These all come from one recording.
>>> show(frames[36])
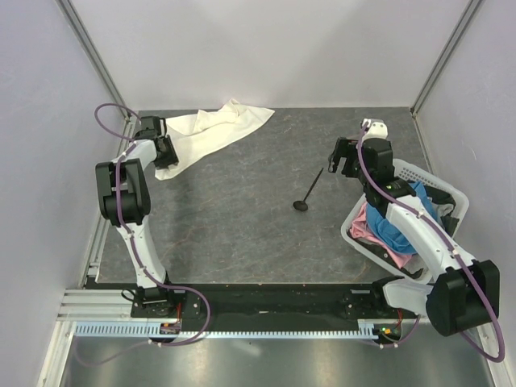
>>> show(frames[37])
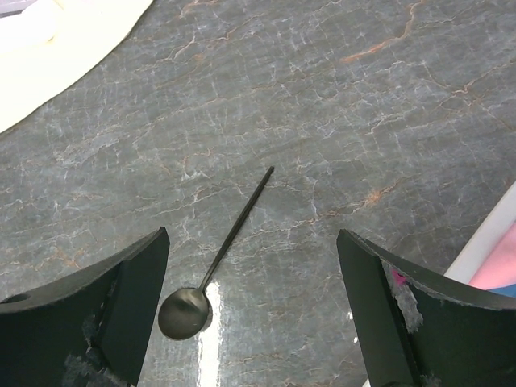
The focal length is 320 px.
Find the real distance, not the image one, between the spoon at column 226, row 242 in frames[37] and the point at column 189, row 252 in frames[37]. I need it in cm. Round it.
5 centimetres
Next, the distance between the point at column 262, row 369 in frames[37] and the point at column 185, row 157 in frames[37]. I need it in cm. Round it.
25 centimetres
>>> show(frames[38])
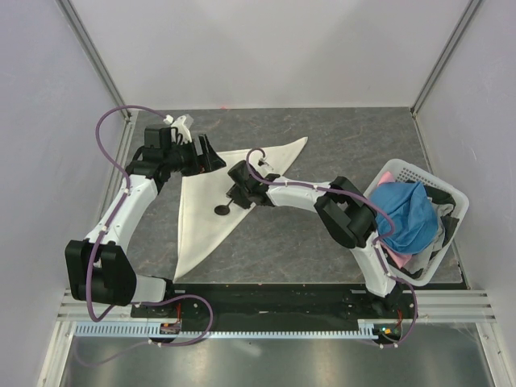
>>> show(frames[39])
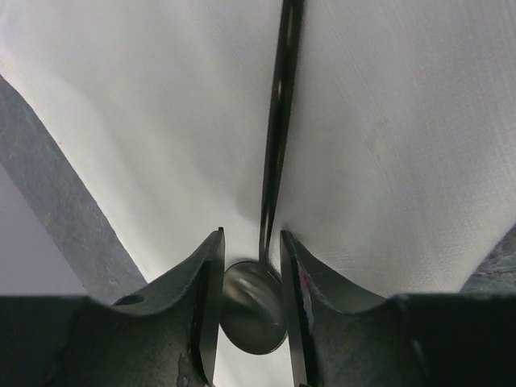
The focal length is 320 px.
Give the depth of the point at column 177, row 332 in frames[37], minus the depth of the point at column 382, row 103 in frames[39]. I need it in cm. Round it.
21 centimetres
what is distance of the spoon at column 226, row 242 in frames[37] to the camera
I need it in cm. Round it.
34 centimetres
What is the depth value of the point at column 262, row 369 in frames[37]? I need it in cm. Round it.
31 centimetres
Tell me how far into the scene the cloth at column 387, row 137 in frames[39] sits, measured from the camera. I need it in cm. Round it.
10 centimetres
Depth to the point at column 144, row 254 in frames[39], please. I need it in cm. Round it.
26 centimetres
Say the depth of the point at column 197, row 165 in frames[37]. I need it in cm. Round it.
38 centimetres
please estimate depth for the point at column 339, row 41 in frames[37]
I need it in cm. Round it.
38 centimetres
